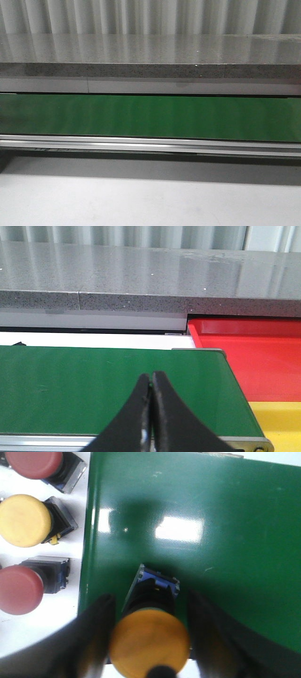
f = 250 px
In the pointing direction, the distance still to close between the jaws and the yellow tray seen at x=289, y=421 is 156 millimeters.
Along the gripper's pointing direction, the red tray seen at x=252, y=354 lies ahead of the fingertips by 332 millimeters.
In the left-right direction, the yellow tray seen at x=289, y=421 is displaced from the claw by 170 millimeters right.
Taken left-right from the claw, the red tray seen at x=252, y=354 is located 191 millimeters right.
